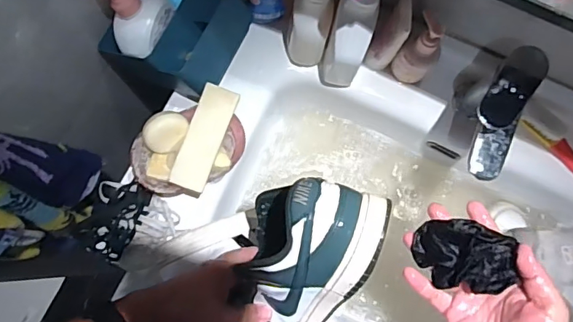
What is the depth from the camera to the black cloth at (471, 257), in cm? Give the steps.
Edge pixels: (409, 250), (517, 261)
Real size across the view ≈ 10.8 cm
Apparent size = √((517 - 409)² + (261 - 250)²) = 109 px
Focal length ≈ 480 px
Depth = focal length · real size / apparent size = 480 · 10.8 / 109 = 47.6 cm
